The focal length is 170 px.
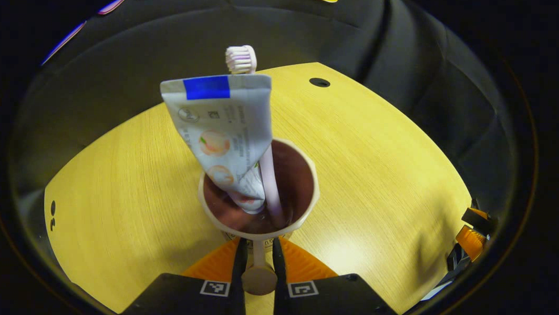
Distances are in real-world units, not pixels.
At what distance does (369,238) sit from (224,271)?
18.2 cm

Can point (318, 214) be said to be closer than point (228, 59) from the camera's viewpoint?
No

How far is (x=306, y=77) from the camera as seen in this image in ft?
1.247

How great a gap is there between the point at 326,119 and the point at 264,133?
0.242 metres

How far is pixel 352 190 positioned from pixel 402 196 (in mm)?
93

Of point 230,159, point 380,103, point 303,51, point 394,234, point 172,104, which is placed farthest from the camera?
point 303,51

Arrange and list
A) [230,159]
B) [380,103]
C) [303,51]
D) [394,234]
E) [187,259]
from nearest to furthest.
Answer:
[230,159], [187,259], [394,234], [380,103], [303,51]

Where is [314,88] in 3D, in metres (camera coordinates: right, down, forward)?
(0.084, -0.179, 0.352)

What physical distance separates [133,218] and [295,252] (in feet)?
0.751

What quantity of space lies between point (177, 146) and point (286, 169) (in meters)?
0.201

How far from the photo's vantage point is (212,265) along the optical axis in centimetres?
8.0

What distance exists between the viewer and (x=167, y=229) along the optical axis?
16.1 cm

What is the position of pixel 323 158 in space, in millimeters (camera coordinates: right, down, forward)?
(65, 1, 240)

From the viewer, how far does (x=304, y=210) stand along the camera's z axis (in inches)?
3.97

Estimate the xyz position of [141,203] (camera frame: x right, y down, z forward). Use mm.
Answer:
(-199, 74, 174)

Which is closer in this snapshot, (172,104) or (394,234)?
(172,104)

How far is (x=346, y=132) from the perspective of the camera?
27.2 cm

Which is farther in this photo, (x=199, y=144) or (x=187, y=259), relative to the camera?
(x=187, y=259)

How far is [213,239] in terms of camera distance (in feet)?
0.537

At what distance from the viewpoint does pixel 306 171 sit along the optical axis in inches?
4.61

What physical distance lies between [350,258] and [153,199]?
27.8cm

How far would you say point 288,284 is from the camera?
0.213 feet

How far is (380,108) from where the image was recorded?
12.25 inches
